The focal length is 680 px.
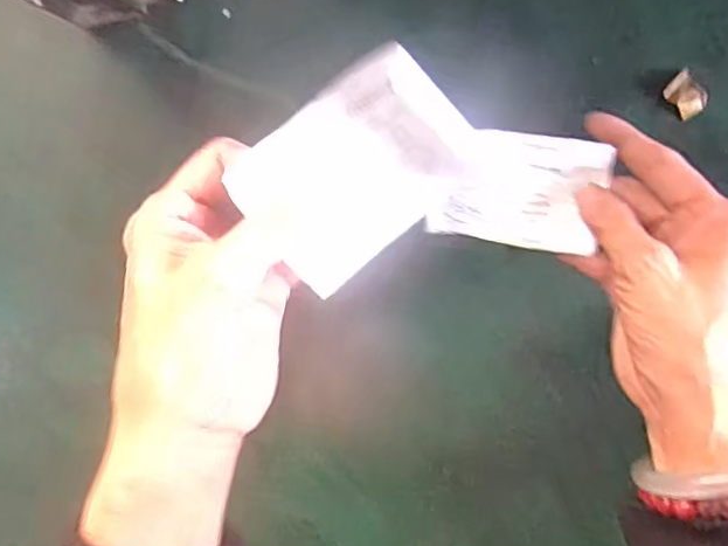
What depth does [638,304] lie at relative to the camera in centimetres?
27.5

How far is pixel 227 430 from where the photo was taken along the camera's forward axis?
0.828ft

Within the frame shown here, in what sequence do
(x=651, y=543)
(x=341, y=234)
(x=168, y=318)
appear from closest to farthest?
1. (x=168, y=318)
2. (x=341, y=234)
3. (x=651, y=543)

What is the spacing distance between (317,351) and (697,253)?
0.259m

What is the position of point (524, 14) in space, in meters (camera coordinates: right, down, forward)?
(0.102, -0.164, 0.424)

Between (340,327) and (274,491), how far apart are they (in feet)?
0.385

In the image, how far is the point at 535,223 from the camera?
12.99 inches

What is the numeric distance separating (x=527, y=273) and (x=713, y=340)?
171 millimetres

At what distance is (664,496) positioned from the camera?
10.81 inches

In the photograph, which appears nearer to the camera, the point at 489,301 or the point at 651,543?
the point at 651,543

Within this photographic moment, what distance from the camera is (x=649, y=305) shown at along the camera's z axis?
0.891 ft

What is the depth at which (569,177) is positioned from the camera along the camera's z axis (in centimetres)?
31.7

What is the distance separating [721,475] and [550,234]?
0.415ft

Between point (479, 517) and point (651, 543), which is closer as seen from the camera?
point (651, 543)

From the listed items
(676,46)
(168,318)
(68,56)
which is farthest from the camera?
(68,56)

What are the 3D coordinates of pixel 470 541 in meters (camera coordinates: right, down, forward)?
(0.070, 0.175, 0.448)

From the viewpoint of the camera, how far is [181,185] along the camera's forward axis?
25.3 centimetres

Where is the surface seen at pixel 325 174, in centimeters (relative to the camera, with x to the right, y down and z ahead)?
(-1.4, -3.6, 25.0)

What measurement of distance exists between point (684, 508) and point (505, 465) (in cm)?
17.7

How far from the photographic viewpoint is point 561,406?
42.3cm

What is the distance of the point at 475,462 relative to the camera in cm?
44.5

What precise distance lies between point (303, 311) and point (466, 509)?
168mm
